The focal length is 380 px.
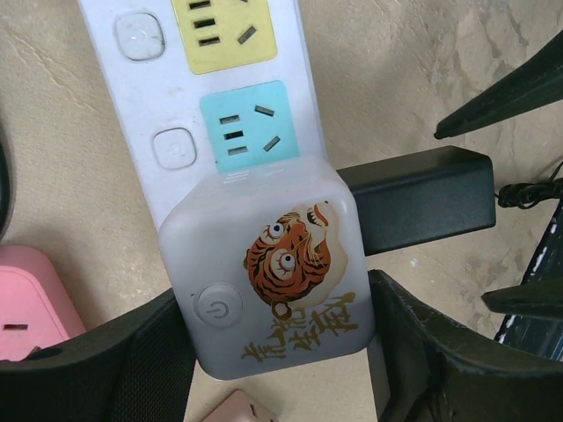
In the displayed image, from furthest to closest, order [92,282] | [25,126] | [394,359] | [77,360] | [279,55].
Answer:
1. [92,282]
2. [25,126]
3. [279,55]
4. [394,359]
5. [77,360]

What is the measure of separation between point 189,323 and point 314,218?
0.047 meters

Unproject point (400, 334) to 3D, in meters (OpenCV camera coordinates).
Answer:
(0.033, 0.034, 0.101)

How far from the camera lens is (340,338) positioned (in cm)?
11.1

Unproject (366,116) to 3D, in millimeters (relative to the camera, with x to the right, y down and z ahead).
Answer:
(46, -51, 203)

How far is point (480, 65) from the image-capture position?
0.213m

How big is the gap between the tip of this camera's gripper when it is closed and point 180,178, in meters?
0.059

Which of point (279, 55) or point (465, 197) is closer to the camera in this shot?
point (465, 197)

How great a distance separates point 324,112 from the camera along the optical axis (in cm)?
19.7

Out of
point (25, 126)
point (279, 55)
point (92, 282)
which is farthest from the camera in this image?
point (92, 282)

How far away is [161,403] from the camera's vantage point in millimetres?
102

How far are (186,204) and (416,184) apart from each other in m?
0.071

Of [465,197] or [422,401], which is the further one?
[465,197]

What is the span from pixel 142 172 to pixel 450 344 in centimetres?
12.8

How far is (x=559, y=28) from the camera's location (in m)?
0.220

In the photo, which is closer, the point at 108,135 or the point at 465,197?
the point at 465,197

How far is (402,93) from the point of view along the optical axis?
20.5 centimetres

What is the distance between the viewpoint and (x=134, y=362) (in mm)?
87

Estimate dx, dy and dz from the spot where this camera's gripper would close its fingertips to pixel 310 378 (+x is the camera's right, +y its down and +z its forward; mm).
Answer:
(15, 79, 85)

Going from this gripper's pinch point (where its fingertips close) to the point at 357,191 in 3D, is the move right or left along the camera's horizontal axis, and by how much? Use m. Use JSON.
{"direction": "right", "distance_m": 0.021}

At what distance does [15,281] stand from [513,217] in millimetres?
277

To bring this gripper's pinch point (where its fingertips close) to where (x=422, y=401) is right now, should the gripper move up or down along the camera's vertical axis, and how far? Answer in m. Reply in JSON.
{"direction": "down", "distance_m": 0.018}

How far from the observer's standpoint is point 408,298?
111 millimetres

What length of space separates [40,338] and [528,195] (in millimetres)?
275

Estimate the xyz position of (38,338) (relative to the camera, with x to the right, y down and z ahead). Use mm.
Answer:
(-98, 51, 159)

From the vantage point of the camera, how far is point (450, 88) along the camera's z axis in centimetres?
21.1

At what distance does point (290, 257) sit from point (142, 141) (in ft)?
0.275
